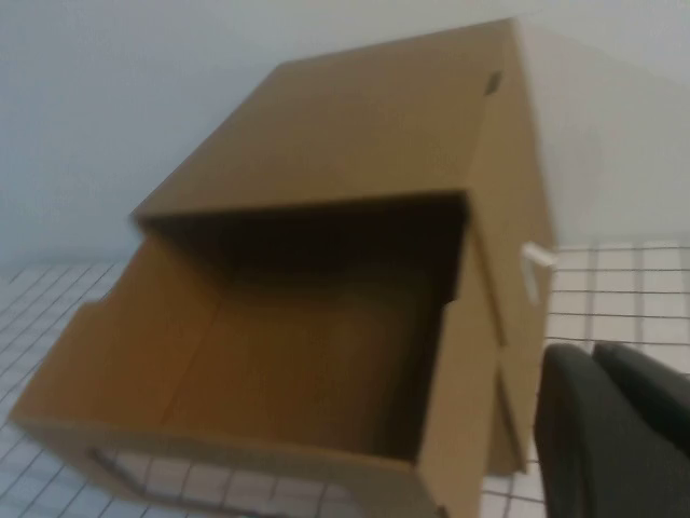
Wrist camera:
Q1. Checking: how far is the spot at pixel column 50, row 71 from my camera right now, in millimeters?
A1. 858 millimeters

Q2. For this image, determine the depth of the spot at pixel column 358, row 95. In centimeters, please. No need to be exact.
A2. 59 centimeters

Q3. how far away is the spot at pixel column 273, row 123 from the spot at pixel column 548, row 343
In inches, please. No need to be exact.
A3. 14 inches

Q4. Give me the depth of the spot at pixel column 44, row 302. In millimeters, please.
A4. 1083 millimeters

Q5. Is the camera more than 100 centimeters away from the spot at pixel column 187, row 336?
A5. no

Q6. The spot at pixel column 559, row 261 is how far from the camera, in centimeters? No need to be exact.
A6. 78 centimeters

